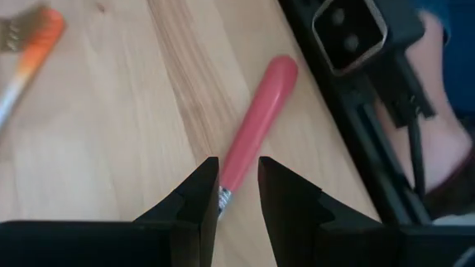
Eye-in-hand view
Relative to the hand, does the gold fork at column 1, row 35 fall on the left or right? left
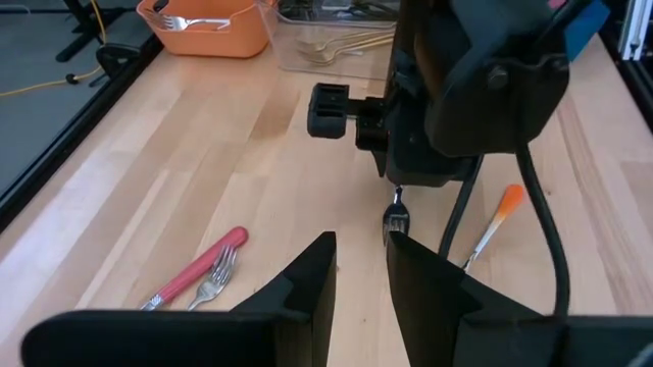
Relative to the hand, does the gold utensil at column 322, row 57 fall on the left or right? left
